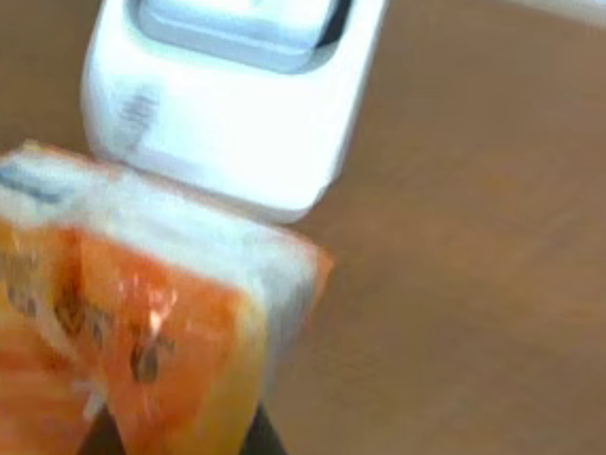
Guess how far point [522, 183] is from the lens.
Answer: 268 mm
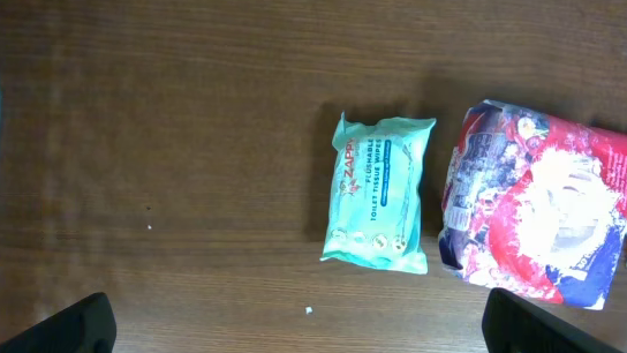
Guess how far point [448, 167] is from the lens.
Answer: 325 mm
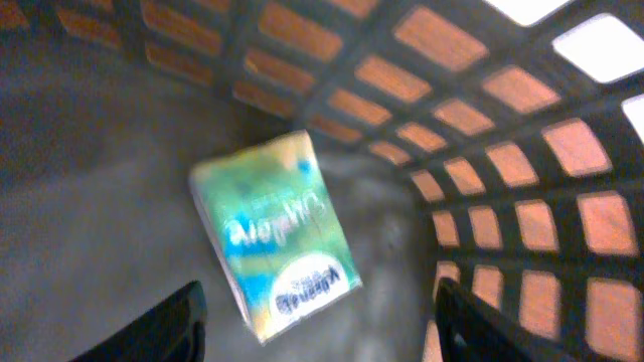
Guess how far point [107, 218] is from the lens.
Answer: 134 mm
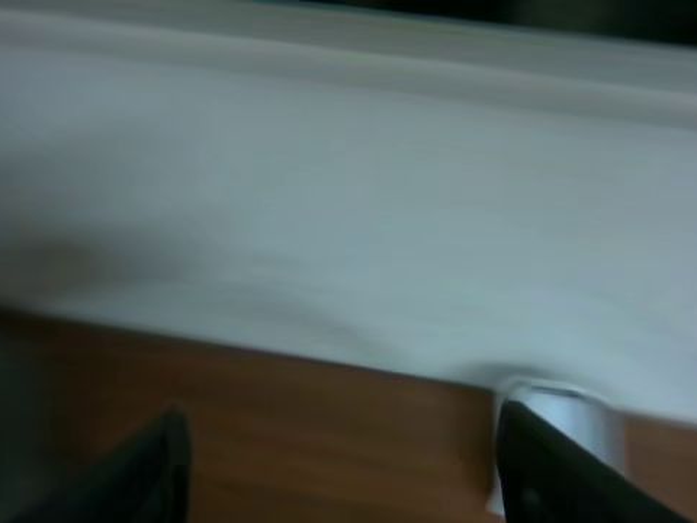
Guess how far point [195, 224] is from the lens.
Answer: 439 mm
